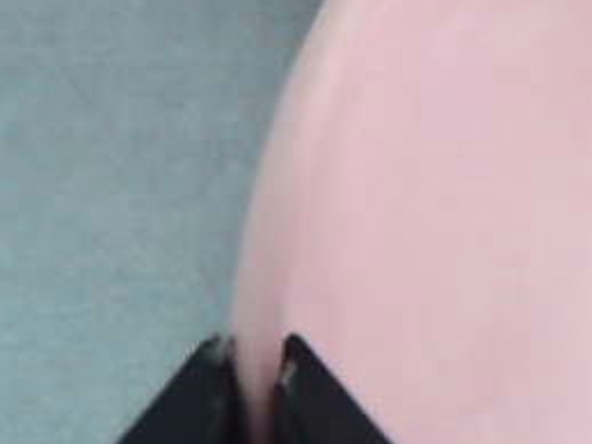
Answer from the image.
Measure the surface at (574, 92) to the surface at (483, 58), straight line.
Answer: Approximately 2.4 centimeters
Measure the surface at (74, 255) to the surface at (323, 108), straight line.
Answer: Approximately 26.0 centimeters
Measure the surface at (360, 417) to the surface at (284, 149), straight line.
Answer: Approximately 4.5 centimeters
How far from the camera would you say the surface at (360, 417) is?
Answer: Approximately 10.3 centimeters
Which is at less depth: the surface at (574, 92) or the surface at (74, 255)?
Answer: The surface at (574, 92)
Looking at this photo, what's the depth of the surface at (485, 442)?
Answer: Approximately 17.6 centimeters
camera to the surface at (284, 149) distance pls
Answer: Approximately 13.6 centimeters
